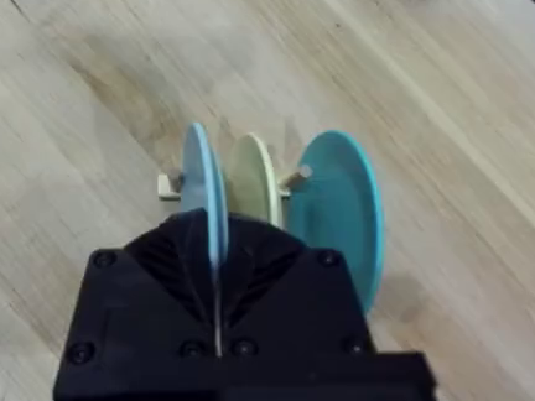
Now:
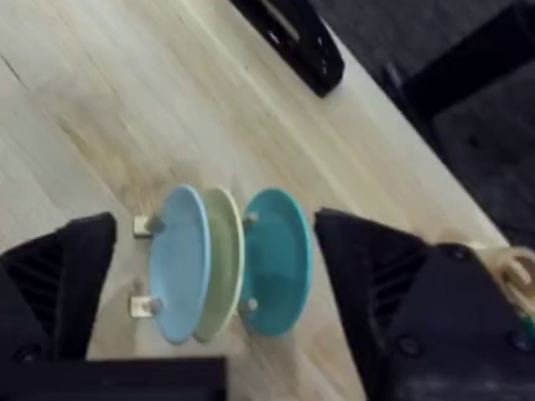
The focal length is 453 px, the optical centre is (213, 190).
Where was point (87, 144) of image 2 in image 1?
[104, 83]
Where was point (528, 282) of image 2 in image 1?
out of view
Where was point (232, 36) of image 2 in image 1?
out of view
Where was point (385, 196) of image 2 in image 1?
[510, 123]
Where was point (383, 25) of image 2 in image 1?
out of view
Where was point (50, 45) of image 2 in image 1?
out of view
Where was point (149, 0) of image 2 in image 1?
out of view
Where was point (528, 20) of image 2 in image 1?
out of view
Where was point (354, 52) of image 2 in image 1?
out of view
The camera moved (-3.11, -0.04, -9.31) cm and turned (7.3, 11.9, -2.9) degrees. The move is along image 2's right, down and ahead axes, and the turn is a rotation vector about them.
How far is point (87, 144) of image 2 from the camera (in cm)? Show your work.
Same point in image 1: (104, 83)
Lens distortion: small
Without the rotation = (104, 83) rotated by (-7.3, -11.9, 2.9) degrees = (6, 129)
Shift in x = 6 - 87 = -81 px
Pixels from centre = 6 - 213 = -207 px
Depth = (focal length * move right - pixels from centre * move ahead) / shift = (453 * (-3.11) - (-207) * (-9.31)) / (-81) = (-1408.83 - 1927.17) / (-81) = -3336 / (-81) = 41.2 cm
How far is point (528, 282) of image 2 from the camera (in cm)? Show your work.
Same point in image 1: out of view, so can't triangulate
Depth ≈ 40.9 cm
